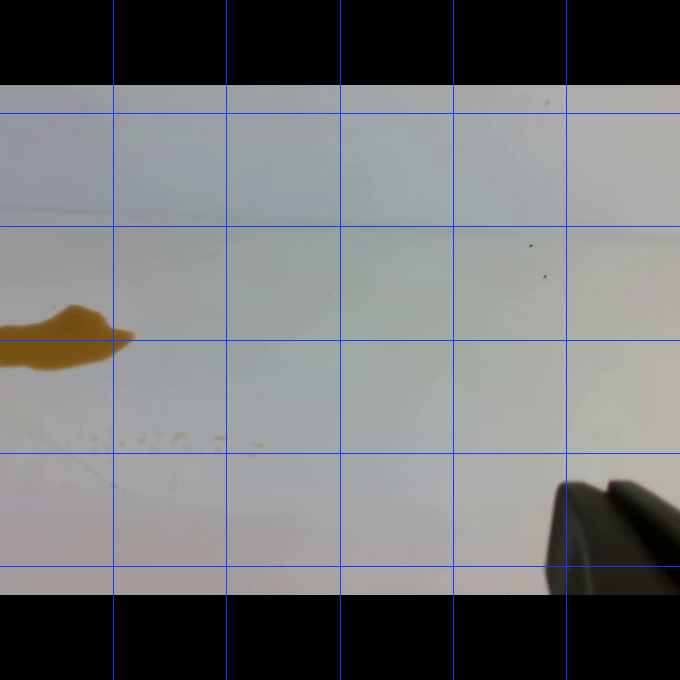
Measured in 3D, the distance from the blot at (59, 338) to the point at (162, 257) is 118mm.
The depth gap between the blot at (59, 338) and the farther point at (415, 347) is 63mm.
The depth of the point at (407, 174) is 601mm.
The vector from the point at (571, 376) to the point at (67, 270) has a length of 342mm.
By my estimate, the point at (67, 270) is 443mm from the camera.
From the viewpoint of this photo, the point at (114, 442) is 325mm away.
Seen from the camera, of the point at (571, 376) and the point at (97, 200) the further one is the point at (97, 200).
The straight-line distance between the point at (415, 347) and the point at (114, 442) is 205mm.
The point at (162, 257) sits 479mm from the camera.
